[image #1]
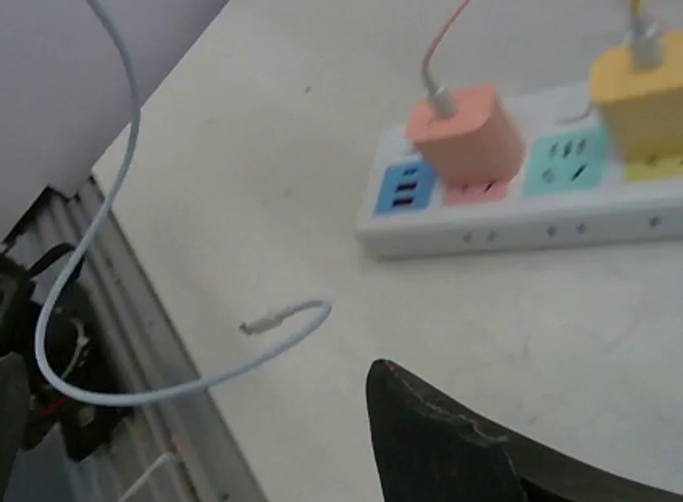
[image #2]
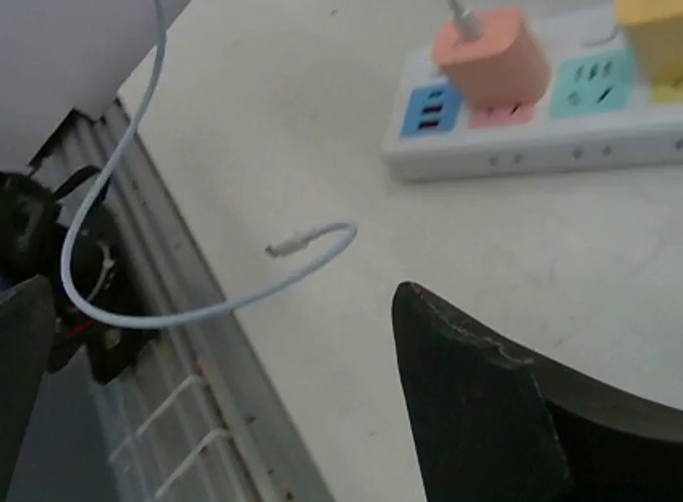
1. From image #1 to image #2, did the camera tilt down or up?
Down.
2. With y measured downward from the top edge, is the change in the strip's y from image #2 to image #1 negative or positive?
Positive.
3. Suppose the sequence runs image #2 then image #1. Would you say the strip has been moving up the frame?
No.
